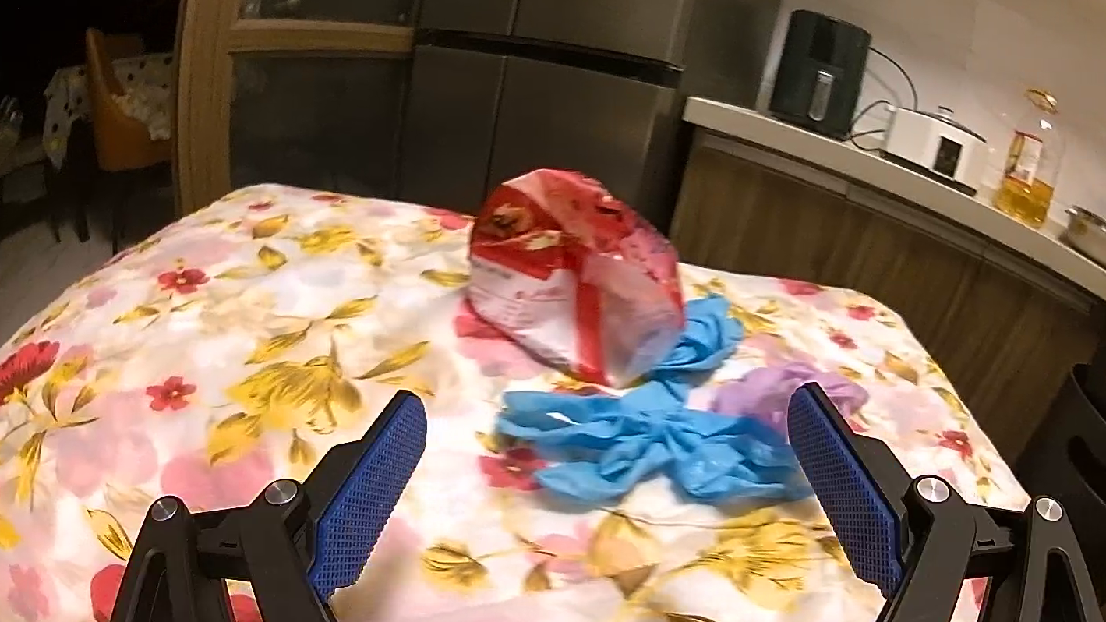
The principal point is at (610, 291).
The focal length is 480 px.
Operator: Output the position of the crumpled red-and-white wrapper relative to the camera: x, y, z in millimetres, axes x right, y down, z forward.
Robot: (-20, 6, 274)
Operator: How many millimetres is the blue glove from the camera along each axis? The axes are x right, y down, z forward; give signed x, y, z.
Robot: (16, 81, 200)
